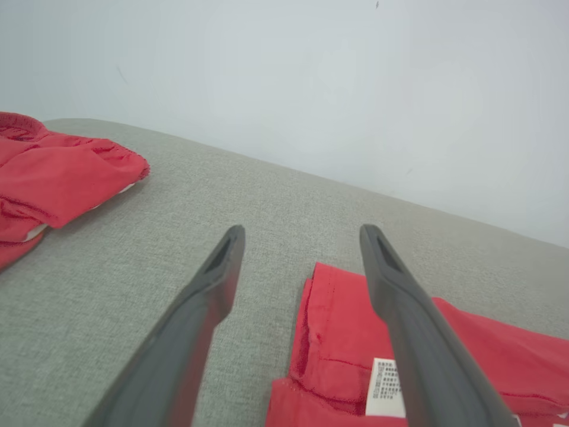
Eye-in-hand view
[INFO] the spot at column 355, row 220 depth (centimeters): 33
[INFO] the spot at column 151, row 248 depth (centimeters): 23
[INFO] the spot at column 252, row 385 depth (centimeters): 17
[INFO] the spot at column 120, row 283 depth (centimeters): 20
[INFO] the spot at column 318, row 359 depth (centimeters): 17
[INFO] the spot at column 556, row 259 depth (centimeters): 40
